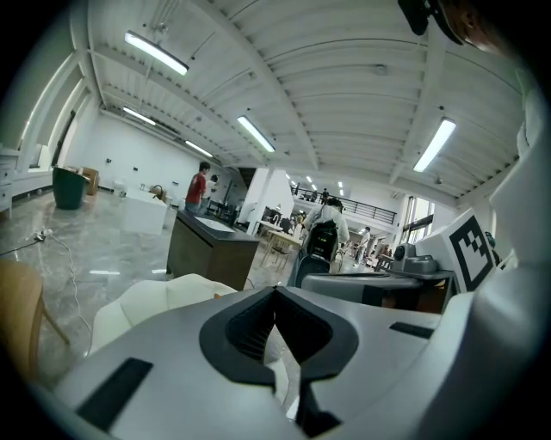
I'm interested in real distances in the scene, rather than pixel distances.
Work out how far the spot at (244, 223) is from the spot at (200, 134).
About 3.60 m
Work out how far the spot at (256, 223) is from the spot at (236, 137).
About 2.61 m
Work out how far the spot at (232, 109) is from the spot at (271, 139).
About 1.21 m
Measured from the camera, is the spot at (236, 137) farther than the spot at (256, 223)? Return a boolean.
False
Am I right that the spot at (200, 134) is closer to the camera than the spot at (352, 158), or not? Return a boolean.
False
